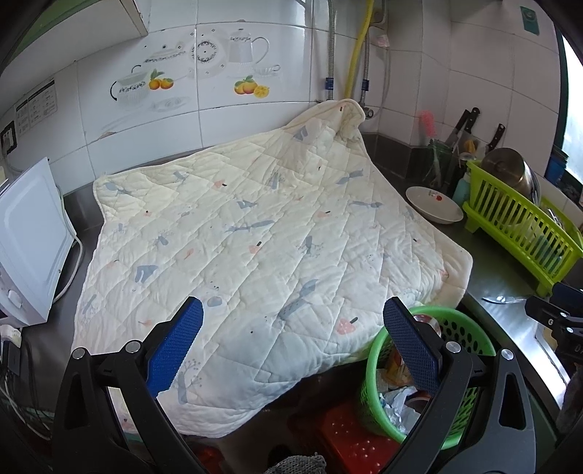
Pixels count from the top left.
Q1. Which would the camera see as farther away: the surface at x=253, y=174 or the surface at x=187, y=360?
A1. surface at x=253, y=174

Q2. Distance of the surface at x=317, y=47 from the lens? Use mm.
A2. 492

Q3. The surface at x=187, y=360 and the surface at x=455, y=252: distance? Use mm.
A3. 509

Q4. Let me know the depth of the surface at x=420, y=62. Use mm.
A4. 483

